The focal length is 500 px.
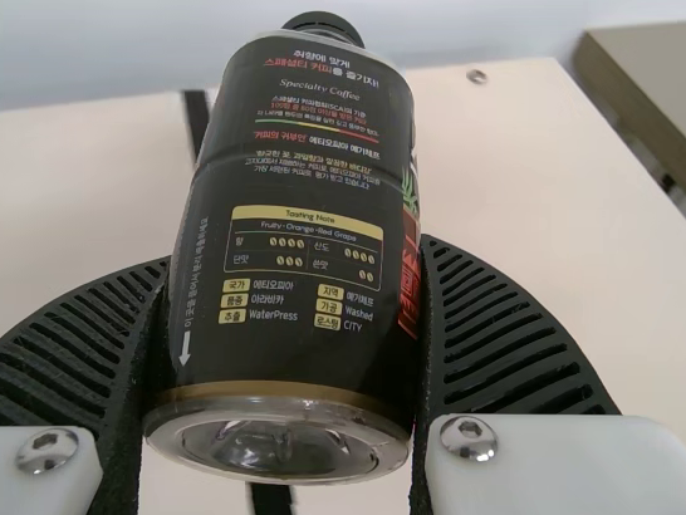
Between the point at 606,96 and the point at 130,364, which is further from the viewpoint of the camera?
the point at 606,96

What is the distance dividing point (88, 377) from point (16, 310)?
0.220 metres

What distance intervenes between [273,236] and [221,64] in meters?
0.369

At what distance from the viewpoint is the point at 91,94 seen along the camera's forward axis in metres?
0.400

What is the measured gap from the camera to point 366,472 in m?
0.106

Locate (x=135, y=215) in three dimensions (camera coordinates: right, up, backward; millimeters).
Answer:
(-127, 26, -296)

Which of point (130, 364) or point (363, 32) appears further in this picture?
point (363, 32)

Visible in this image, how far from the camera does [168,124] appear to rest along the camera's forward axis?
342 mm

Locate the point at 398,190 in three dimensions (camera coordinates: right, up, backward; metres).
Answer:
(0.012, 0.015, -0.109)

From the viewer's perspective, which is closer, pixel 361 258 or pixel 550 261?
pixel 361 258

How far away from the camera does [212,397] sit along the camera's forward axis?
83mm

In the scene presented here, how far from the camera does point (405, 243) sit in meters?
0.105

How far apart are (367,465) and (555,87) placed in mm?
400

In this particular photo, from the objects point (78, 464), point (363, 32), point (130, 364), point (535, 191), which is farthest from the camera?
point (363, 32)

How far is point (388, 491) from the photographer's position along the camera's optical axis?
0.746 ft

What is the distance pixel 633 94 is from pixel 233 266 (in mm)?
497

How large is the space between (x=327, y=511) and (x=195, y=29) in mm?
357

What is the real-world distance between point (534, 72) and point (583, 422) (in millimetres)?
419

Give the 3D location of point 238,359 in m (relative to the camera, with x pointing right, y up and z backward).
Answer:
(-0.018, -0.018, -0.085)

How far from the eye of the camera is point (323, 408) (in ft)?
0.276

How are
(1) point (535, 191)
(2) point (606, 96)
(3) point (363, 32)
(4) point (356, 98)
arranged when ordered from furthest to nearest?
(2) point (606, 96), (3) point (363, 32), (1) point (535, 191), (4) point (356, 98)

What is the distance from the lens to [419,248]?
111 millimetres

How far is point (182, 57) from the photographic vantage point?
15.77 inches
